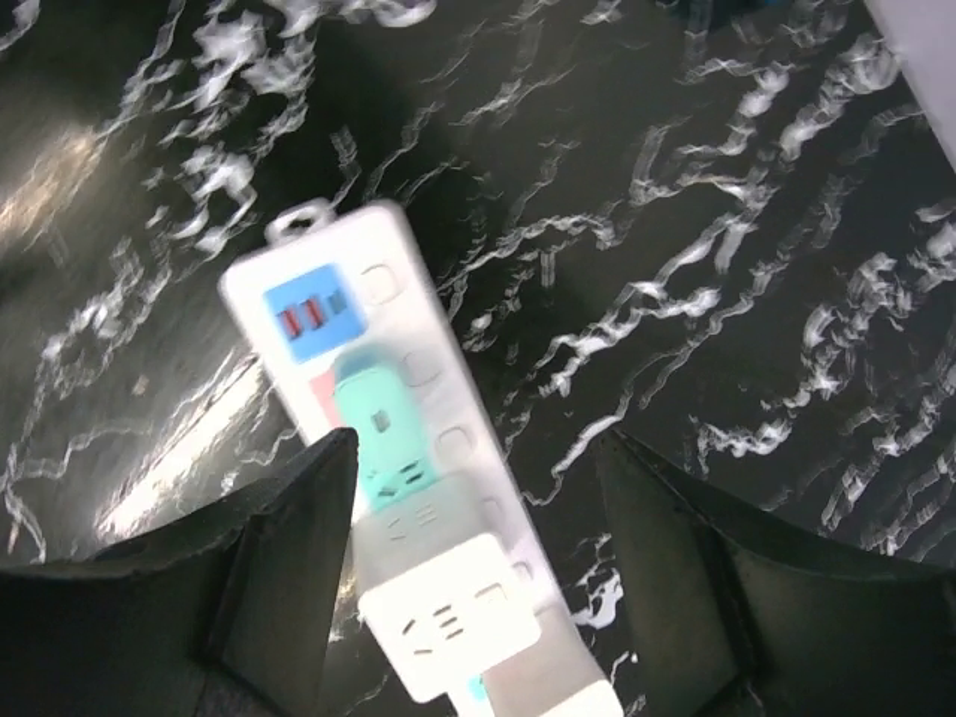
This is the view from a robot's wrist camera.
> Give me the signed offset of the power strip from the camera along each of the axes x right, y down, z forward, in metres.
(-0.063, -0.025, 0.250)
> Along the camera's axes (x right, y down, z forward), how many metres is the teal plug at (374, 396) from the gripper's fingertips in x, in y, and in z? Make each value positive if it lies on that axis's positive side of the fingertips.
(-0.040, -0.007, 0.071)
